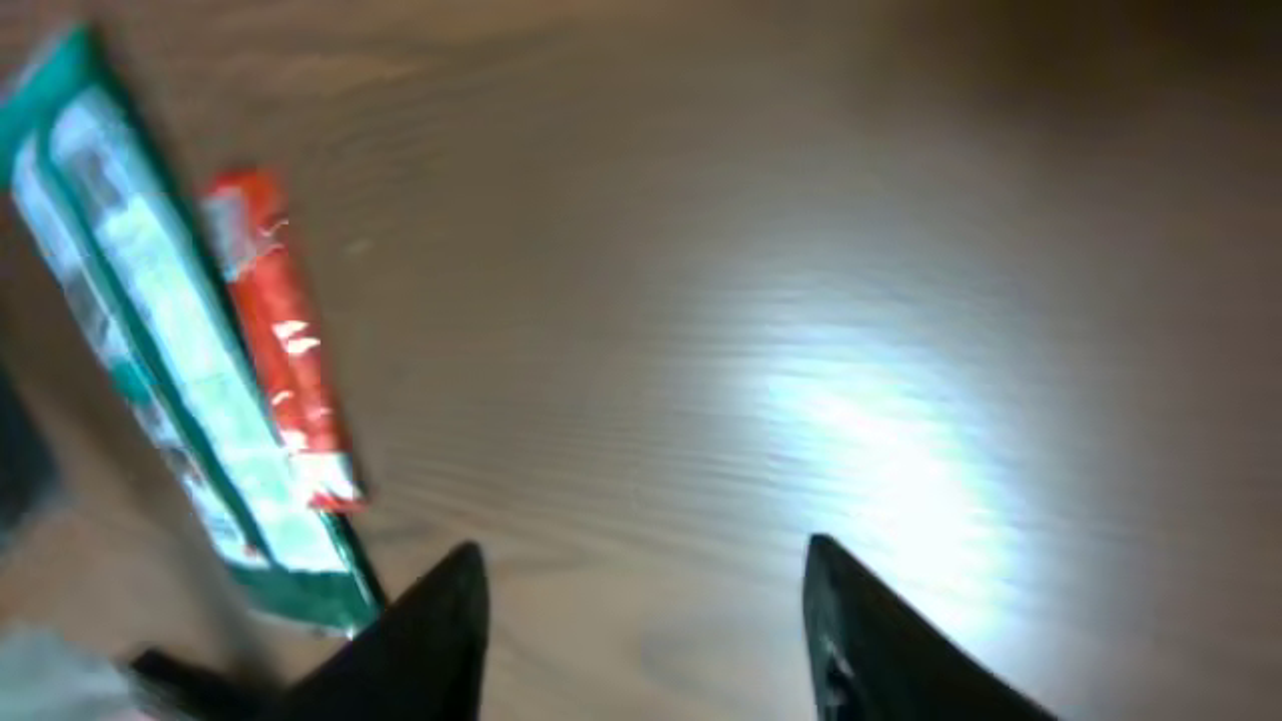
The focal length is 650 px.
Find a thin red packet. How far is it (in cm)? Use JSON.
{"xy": [247, 217], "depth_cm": 26.8}
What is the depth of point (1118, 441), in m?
0.149
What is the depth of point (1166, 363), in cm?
13.9
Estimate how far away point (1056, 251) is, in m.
0.141
